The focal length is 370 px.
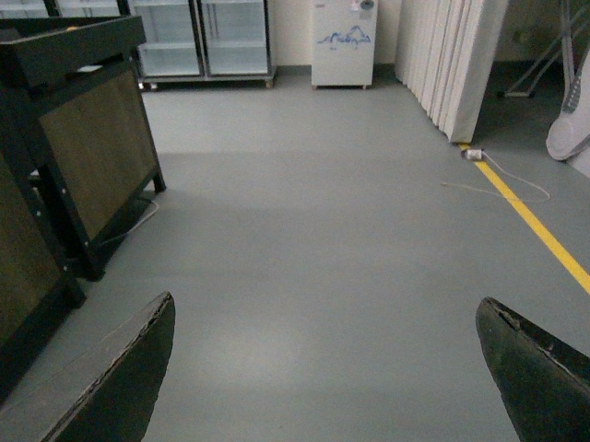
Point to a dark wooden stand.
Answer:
(82, 111)

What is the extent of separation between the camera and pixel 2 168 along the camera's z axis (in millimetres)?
870

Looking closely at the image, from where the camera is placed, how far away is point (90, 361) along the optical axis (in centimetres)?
7.1

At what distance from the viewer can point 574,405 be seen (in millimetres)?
69

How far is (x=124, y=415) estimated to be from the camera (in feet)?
0.249

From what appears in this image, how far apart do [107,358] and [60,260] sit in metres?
1.184

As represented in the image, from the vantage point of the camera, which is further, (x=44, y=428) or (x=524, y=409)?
(x=524, y=409)

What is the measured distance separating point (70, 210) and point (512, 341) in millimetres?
1242

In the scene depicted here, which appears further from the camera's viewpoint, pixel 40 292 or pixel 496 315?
pixel 40 292

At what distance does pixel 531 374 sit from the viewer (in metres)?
0.079

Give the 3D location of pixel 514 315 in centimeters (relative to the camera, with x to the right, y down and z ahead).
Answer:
(5.3, 2.2, 8.8)

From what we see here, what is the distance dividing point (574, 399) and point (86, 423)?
90 millimetres

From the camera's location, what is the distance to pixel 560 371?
0.235 ft

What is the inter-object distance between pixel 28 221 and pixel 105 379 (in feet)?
3.608

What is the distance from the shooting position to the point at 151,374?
86 millimetres

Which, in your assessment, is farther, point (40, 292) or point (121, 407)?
point (40, 292)

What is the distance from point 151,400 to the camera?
86mm

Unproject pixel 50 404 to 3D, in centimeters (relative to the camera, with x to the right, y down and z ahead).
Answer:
(-4.1, 3.0, 6.1)
